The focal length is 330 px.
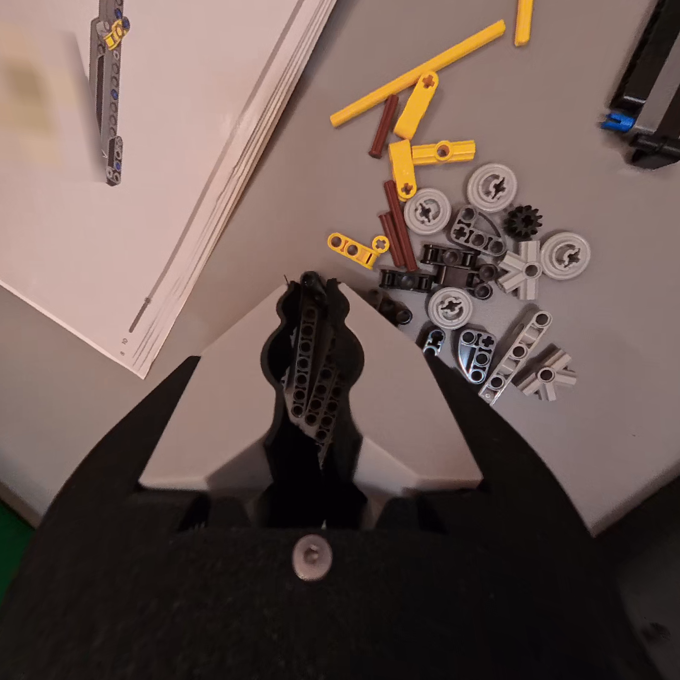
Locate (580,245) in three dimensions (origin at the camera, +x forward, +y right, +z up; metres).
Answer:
(0.138, 0.094, 0.038)

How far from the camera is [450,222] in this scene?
14.5 centimetres

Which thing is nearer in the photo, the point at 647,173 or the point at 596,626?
the point at 596,626

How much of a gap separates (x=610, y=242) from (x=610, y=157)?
0.033m

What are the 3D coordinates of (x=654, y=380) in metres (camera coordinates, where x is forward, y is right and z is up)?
(0.154, 0.133, -0.016)

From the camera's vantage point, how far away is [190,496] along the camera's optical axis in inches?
2.40

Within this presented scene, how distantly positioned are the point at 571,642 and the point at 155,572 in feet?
0.183

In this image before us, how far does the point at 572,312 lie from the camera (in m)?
0.150

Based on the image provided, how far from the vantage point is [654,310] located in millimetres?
148

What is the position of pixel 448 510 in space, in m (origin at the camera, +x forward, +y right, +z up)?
(0.063, 0.019, -0.030)

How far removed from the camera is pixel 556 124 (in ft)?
0.440

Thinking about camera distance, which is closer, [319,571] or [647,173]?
[319,571]

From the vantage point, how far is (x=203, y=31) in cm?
12.8

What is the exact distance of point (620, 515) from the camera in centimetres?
16.9

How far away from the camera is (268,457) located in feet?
0.231

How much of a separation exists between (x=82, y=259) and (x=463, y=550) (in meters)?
0.199

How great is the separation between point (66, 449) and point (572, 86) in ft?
0.994

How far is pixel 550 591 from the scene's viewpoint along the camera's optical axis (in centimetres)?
5.4

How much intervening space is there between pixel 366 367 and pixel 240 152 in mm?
112

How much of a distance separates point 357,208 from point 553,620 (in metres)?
0.139

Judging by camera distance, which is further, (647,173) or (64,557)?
(647,173)
